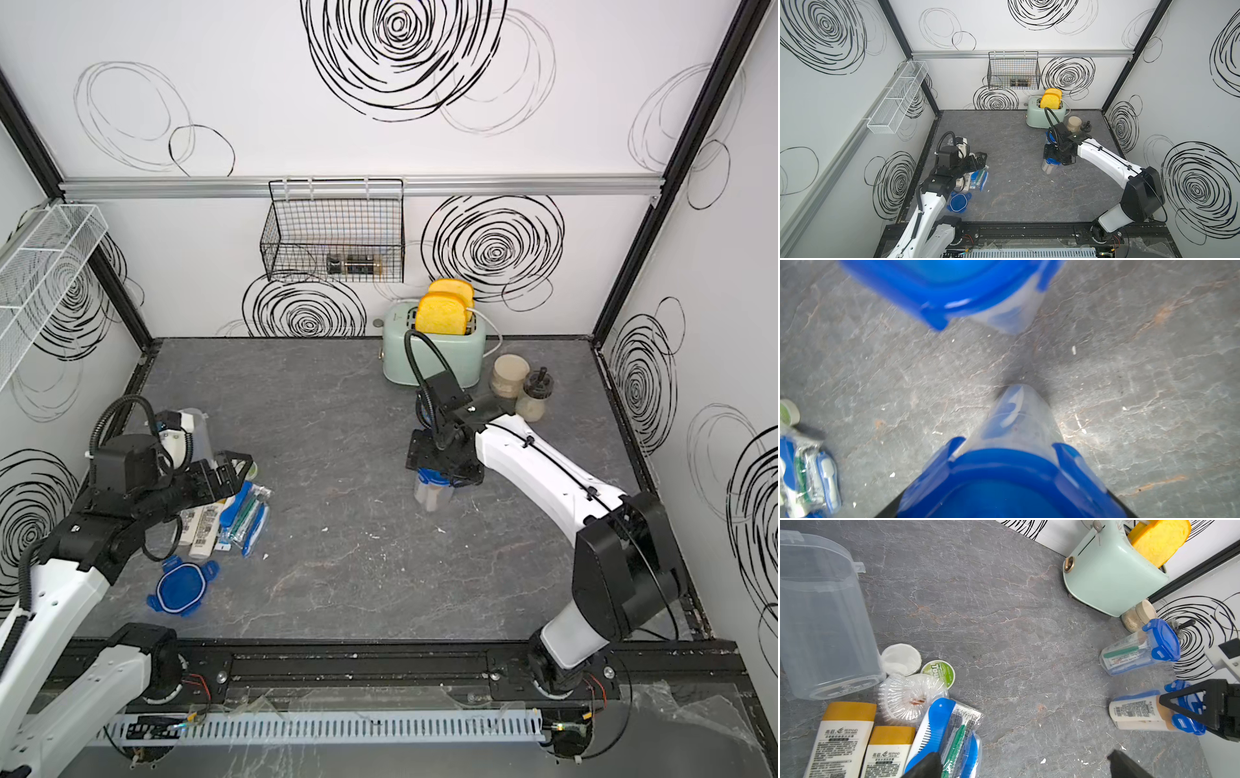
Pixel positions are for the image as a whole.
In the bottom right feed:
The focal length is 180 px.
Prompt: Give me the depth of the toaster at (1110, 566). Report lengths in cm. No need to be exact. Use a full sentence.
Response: The z-distance from the camera to the toaster at (1110, 566) is 39 centimetres.

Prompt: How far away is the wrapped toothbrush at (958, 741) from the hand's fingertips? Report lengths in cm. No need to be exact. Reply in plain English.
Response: Distance from the fingertips to the wrapped toothbrush at (958, 741): 17 centimetres.

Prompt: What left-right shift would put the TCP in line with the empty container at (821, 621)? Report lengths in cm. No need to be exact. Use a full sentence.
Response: The off-center distance of the empty container at (821, 621) from the gripper centerline is 20 centimetres to the left.

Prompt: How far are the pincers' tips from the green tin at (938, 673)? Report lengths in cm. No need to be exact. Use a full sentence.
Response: From the fingertips, the distance to the green tin at (938, 673) comes to 21 centimetres.

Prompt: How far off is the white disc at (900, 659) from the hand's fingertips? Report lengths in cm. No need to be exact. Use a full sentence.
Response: The straight-line distance between the gripper tips and the white disc at (900, 659) is 23 centimetres.

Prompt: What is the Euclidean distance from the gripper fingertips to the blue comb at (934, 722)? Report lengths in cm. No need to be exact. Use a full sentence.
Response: Distance from the claw tips to the blue comb at (934, 722) is estimated at 17 centimetres.

